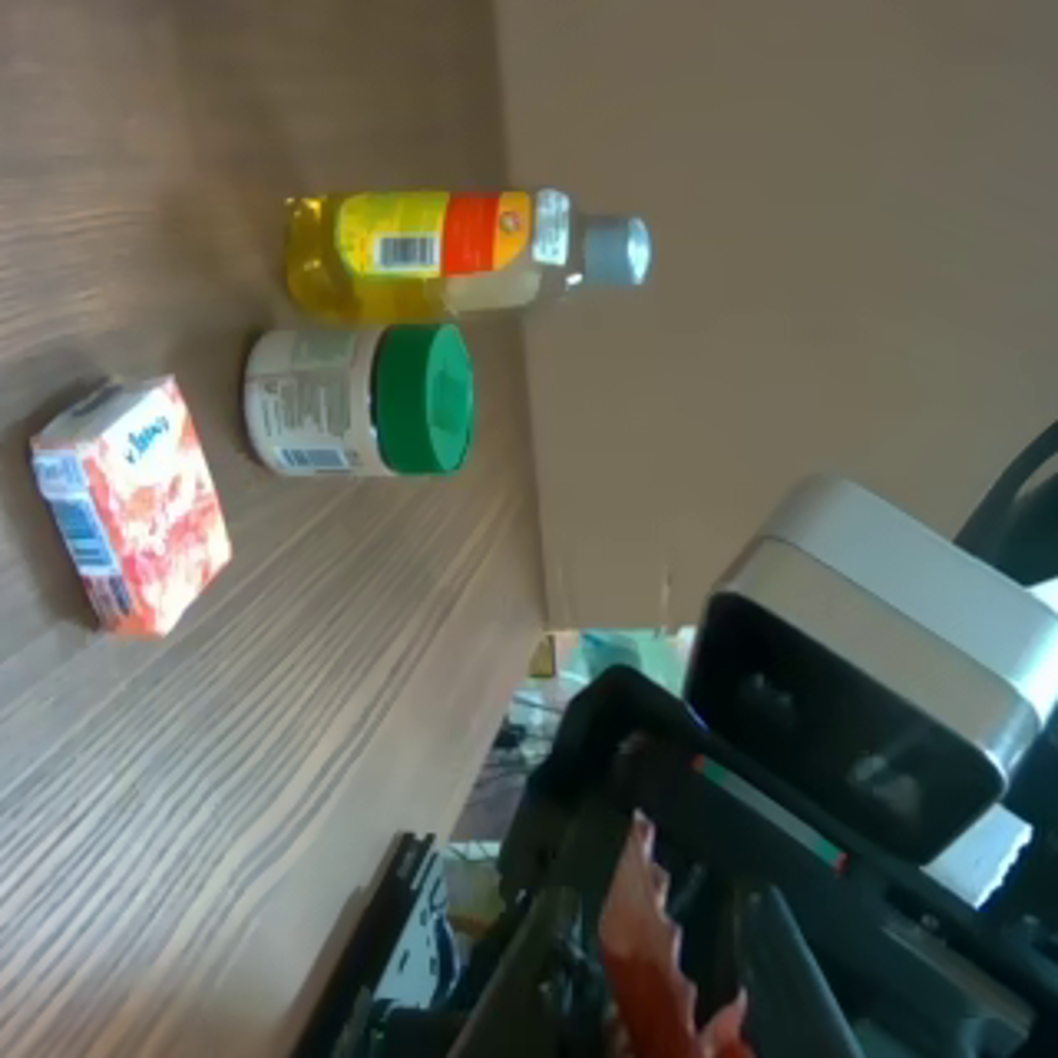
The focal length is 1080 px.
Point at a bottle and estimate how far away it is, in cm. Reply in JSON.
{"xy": [398, 256], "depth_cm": 48.2}
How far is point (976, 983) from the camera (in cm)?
15.8
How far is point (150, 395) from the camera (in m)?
0.347
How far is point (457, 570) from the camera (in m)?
0.741
